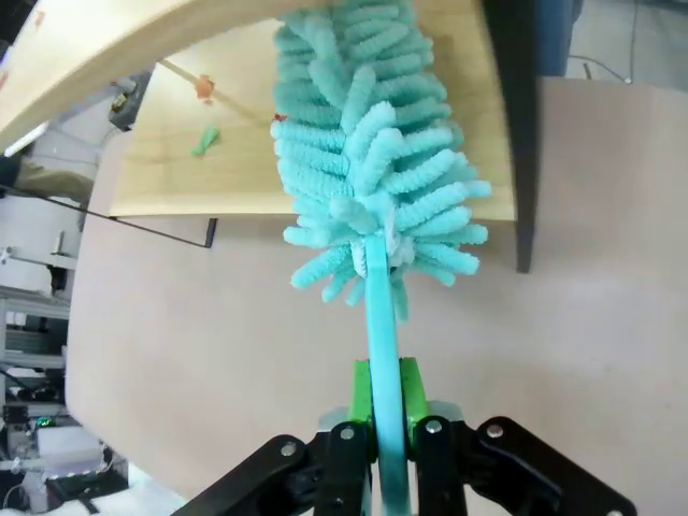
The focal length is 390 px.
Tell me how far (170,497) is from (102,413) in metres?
0.219

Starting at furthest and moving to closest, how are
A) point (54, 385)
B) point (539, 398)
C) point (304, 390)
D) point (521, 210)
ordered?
1. point (54, 385)
2. point (304, 390)
3. point (539, 398)
4. point (521, 210)

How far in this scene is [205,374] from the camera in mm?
469

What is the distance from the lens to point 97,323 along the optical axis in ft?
1.969

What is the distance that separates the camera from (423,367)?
0.355 meters

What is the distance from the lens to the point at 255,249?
1.514 feet

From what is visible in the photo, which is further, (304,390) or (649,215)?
(304,390)

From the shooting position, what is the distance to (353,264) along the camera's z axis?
159 mm

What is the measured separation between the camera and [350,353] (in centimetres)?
39.0

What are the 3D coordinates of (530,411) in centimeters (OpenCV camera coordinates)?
(17.4, 12.7, 30.5)

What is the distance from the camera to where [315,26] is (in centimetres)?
13.6

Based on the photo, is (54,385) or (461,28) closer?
(461,28)

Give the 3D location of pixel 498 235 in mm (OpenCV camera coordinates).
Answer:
(151, -31, 342)

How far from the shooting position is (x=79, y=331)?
62.9 cm

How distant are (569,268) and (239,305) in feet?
1.188

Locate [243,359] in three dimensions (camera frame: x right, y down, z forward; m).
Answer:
(-0.110, 0.106, 0.446)

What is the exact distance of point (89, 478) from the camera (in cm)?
160.4

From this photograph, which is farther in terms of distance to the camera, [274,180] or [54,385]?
[54,385]

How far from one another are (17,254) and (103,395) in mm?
1413

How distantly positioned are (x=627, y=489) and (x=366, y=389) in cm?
33.3

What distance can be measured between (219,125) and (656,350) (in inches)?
16.78

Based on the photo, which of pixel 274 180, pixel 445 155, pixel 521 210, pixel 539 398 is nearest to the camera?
pixel 445 155

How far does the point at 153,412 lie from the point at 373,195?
517 mm
